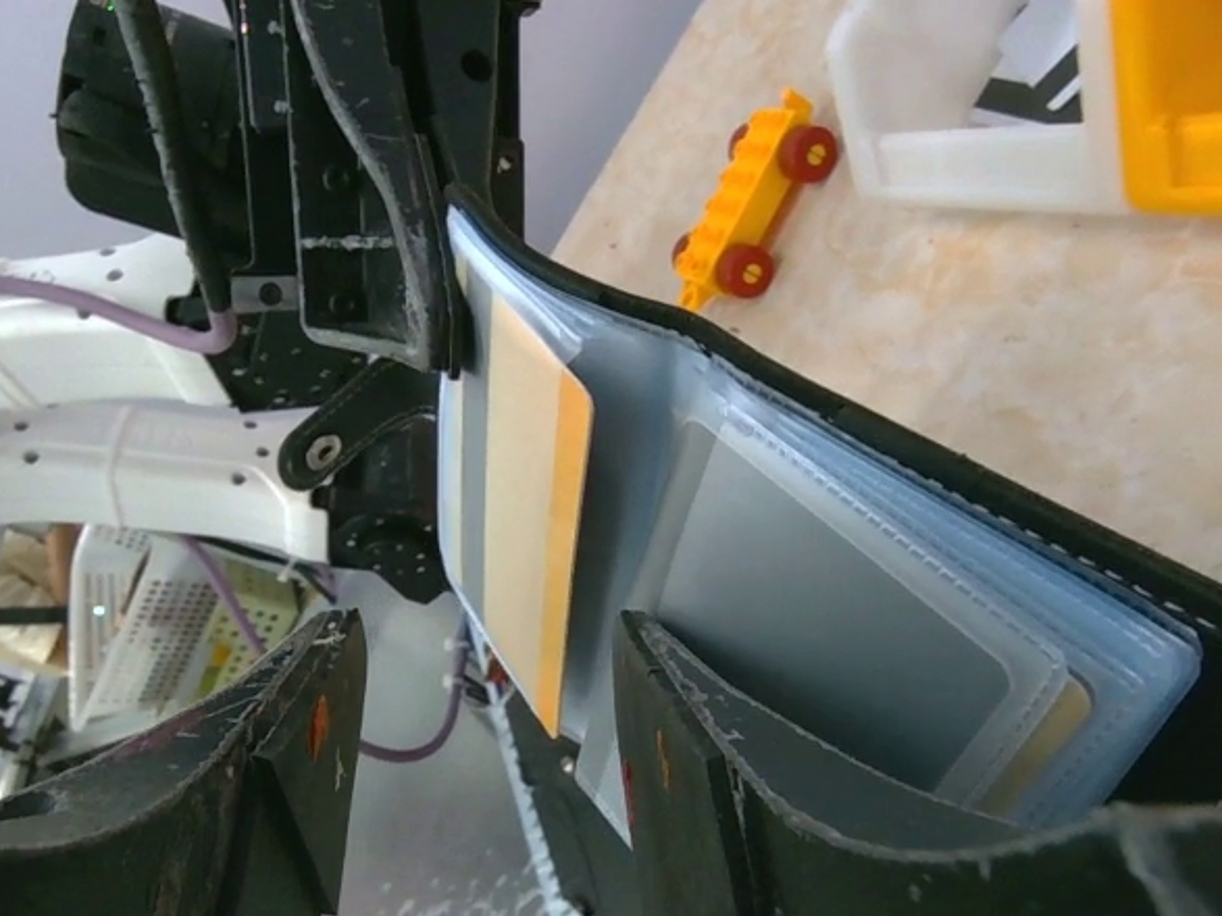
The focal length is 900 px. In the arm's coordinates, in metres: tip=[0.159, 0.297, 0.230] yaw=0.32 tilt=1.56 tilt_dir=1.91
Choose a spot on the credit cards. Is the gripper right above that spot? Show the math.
Credit cards: pixel (542, 490)
Spot straight below the gripper: (1138, 861)
Error right in the picture ≈ 0.014 m, ignoring height (the point only appears left of the landing spot because of the viewpoint)
Error up in the picture ≈ 0.023 m
Picture right, in the arm's axes = (cos(yaw), sin(yaw)) = (cos(0.32), sin(0.32)) = (0.949, 0.315)
Picture up, in the arm's axes = (-sin(yaw), cos(yaw)) = (-0.315, 0.949)
Move = error right * picture right + error up * picture up = 0.014 * (0.949, 0.315) + 0.023 * (-0.315, 0.949) = (0.006, 0.026) m
Target = tip + move = (0.159, 0.297) + (0.006, 0.026) = (0.165, 0.323) m
Length of the move = sqrt(0.006^2 + 0.026^2) = 0.027 m
Lined up (within 0.02 m)? 0.027 >= 0.02, so no
